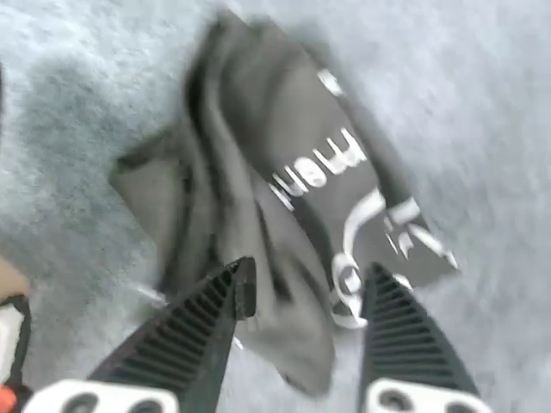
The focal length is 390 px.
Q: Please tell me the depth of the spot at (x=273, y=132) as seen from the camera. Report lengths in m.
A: Depth: 0.21 meters.
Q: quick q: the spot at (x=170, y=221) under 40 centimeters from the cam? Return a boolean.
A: True
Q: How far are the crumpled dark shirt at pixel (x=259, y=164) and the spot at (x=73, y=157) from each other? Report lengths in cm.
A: It's about 10 centimeters.
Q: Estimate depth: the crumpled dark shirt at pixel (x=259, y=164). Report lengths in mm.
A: I'd say 212 millimeters.
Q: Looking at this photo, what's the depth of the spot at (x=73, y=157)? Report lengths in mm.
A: It's 214 millimeters away.
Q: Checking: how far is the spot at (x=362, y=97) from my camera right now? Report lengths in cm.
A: Approximately 21 centimeters.
